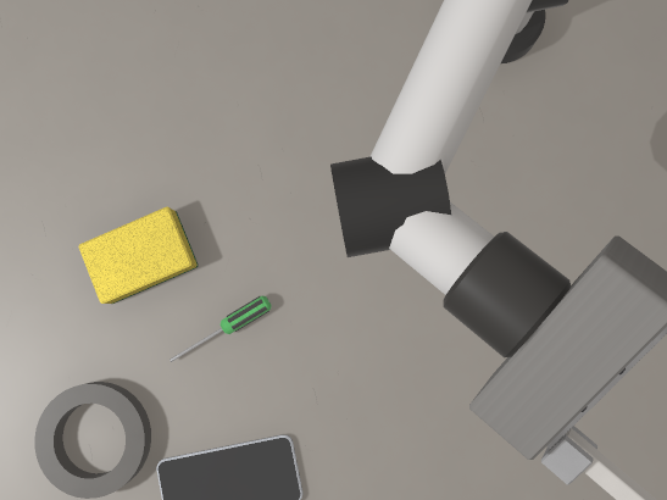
**Question:** the depth at pixel <400, 49>? (Unit: inches)
**Answer:** 31 in

**Question:** From this vantage point, how far off is the screwdriver near <237, 320>? (Unit: inches)
**Answer:** 30 in

**Question:** Is the phone near <229, 481> less than 60 in out from the lens?
**Answer:** Yep

**Question:** How much further from the camera does pixel <357, 60> appear to be than pixel <620, 485>? (Unit: inches)
**Answer:** 13 in

**Question:** How much distance separates the camera from the sponge near <138, 256>? (Unit: inches)
**Answer:** 29 in

**Question:** Tell me the distance from the camera to pixel <6, 12>. (Unit: inches)
**Answer:** 32 in

**Question:** Checking: how far is pixel <570, 270> from my camera right now? (Unit: inches)
**Answer:** 30 in

